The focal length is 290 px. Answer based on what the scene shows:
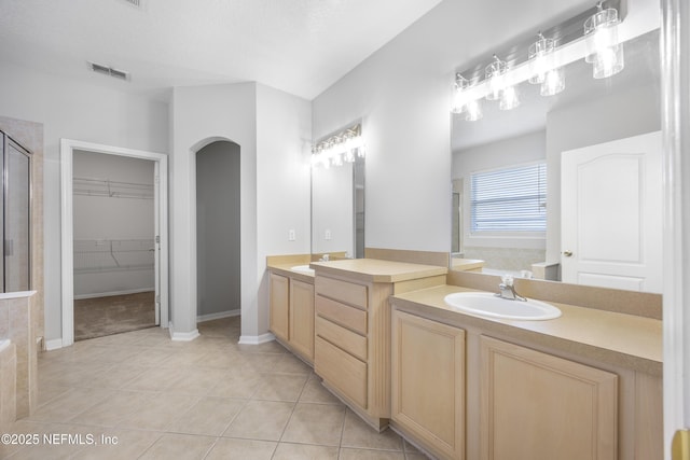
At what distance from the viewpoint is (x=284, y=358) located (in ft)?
8.76

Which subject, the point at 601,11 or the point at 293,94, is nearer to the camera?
the point at 601,11

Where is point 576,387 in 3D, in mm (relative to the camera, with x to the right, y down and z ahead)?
(763, 519, 952)

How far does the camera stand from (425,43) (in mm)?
2062

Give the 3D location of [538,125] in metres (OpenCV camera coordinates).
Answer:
(1.01, -0.55, 1.51)

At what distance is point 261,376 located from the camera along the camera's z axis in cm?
233

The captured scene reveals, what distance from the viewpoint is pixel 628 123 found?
1.23 meters

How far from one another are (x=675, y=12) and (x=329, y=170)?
2.77 metres

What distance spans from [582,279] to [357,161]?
1878mm

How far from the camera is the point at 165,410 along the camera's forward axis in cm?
187

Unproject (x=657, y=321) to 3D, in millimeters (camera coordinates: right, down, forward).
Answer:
(1222, 359, 1130)

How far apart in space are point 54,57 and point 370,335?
3583 millimetres

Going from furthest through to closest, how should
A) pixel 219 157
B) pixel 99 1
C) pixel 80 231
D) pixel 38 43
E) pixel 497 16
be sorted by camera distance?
pixel 80 231 → pixel 219 157 → pixel 38 43 → pixel 99 1 → pixel 497 16

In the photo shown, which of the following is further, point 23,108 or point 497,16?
point 23,108

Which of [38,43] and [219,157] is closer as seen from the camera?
[38,43]

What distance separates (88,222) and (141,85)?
10.6 ft

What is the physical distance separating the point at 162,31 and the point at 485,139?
2.54 metres

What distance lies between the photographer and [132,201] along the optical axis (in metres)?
5.28

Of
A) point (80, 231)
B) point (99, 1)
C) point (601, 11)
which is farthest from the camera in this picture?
point (80, 231)

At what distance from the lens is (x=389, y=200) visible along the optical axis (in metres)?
2.37

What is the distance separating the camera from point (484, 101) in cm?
174

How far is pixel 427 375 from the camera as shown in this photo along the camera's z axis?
1.42 metres

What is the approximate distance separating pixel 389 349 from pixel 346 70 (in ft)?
8.18
